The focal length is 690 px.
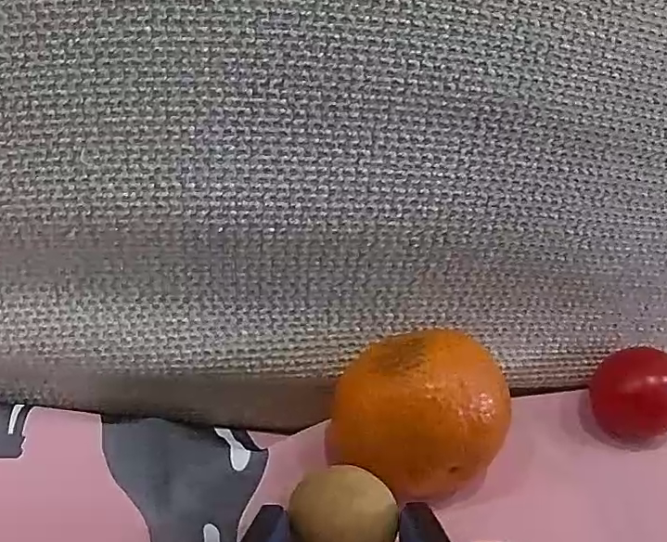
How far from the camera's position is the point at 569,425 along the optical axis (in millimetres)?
203

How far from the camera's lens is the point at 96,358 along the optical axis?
175mm

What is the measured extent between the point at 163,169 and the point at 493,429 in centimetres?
10.4

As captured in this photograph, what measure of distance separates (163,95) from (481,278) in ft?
0.316

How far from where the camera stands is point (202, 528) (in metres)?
0.149

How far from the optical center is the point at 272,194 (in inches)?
6.47

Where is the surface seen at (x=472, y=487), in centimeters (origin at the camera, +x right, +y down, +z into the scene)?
(3.9, 5.9, 18.1)

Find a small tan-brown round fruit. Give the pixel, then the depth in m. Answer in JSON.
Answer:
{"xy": [340, 522], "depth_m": 0.139}

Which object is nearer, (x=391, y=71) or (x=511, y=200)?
(x=391, y=71)

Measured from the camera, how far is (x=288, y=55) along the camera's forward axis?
15.1 centimetres

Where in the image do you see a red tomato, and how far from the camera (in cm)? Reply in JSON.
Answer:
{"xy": [637, 392], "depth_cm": 19.6}

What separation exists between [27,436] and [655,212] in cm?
18.3

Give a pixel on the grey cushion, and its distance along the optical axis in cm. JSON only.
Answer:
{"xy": [306, 44], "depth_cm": 15.0}

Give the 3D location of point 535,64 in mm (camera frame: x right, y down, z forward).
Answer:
(49, -52, 161)

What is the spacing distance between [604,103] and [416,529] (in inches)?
4.63

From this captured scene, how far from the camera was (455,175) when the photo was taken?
6.70 inches

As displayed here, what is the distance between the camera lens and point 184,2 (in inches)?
5.57

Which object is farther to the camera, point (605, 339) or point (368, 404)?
point (605, 339)

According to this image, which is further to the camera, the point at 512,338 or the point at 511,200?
the point at 512,338

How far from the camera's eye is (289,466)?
17.3cm

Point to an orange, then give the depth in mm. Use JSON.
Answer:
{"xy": [419, 412], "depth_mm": 164}
